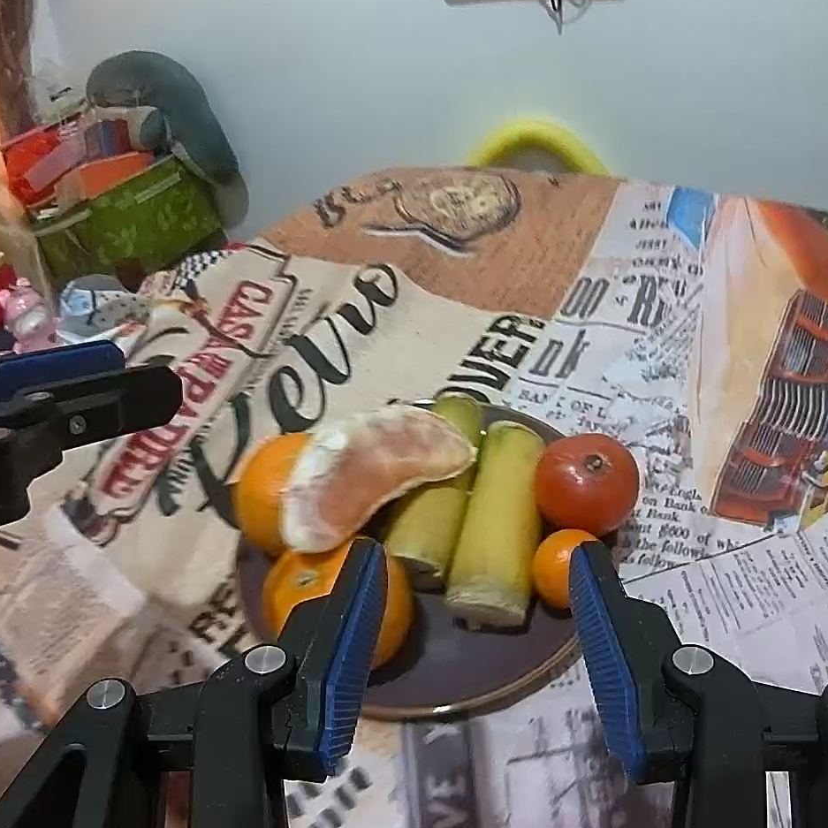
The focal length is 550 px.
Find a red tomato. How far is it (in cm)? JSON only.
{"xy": [585, 479], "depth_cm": 23.3}
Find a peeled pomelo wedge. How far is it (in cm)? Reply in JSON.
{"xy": [359, 463], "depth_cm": 23.6}
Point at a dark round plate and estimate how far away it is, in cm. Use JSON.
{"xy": [447, 671], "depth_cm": 22.0}
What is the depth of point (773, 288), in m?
0.388
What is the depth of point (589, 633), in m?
0.097
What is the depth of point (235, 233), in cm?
158.6
